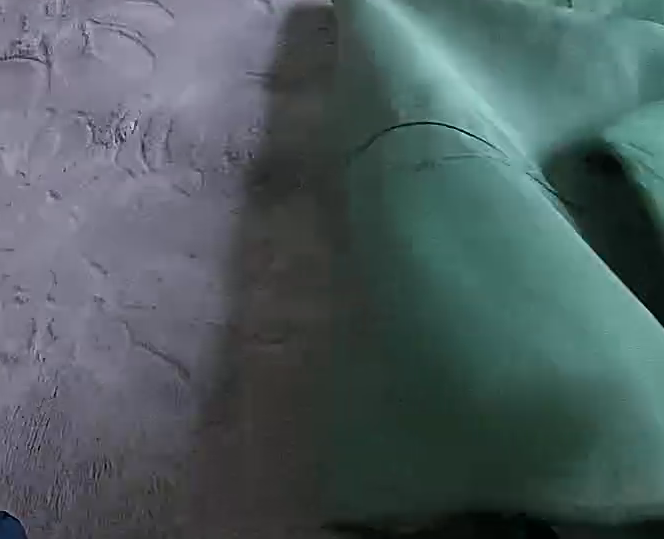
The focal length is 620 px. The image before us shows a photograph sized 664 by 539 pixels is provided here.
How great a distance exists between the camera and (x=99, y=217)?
196 millimetres

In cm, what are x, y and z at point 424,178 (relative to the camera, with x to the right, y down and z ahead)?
(2.3, -2.3, 15.2)

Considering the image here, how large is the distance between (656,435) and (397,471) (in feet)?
0.180

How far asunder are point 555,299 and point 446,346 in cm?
2.5

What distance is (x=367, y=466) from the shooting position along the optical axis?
132 mm

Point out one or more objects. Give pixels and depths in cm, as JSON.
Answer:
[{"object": "large green shirt", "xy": [505, 283], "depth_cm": 12.8}]

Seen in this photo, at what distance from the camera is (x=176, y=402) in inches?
6.33

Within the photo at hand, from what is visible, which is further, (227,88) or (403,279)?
(227,88)

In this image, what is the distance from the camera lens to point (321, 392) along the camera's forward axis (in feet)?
0.537

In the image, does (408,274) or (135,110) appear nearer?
(408,274)

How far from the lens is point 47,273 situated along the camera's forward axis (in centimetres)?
18.3

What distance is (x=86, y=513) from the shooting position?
0.466 feet

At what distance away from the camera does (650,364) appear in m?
0.115

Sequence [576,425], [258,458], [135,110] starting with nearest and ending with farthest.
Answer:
[576,425] < [258,458] < [135,110]

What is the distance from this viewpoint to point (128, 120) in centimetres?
22.0

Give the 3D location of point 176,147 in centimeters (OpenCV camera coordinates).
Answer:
(-5.4, -4.4, 21.3)

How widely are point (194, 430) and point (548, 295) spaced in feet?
0.312

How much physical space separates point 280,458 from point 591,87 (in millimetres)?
159
